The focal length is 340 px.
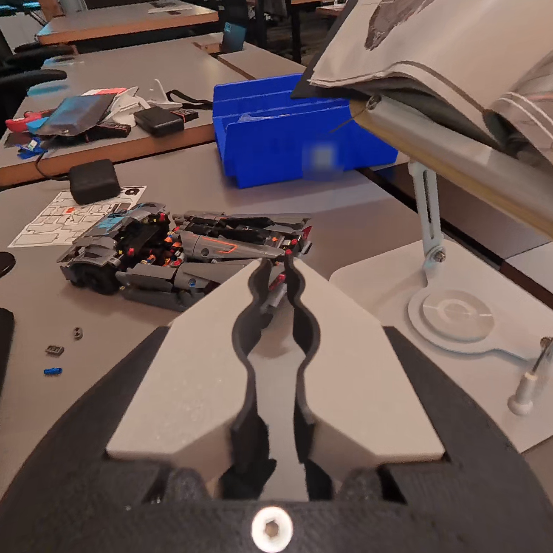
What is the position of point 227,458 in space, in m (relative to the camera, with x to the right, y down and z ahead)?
(-0.010, 0.038, 0.070)

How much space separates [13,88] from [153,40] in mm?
844

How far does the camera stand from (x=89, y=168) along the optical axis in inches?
22.97

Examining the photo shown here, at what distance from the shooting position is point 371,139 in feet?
1.771

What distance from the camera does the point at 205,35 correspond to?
1561 mm

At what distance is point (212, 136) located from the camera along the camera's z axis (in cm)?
70.8

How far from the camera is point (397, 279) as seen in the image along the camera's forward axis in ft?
1.211

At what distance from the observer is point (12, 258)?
45.1 centimetres

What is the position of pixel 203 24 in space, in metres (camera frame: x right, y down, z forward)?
(-0.339, -1.169, 1.656)

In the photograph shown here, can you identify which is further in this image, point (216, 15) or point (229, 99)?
point (216, 15)

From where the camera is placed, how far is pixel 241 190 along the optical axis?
551 mm

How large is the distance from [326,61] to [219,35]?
1.473m

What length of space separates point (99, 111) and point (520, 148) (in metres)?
0.760

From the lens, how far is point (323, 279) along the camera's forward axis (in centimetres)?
11.6

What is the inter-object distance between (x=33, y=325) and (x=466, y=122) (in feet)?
1.396

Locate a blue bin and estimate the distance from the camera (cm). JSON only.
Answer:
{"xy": [266, 155], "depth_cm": 52.0}

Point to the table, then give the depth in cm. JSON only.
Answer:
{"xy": [332, 212], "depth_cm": 48.4}
